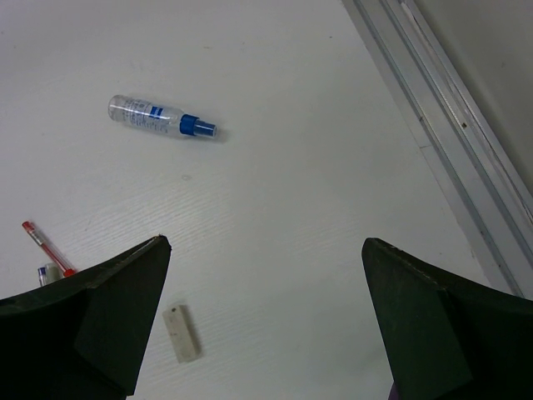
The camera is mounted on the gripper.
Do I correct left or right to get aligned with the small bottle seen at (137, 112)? left
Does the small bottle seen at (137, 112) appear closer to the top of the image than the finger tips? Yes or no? Yes
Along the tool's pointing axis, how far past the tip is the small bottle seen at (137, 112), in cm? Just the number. 23.3
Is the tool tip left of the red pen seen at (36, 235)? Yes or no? No
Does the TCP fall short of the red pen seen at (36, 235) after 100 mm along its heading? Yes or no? Yes
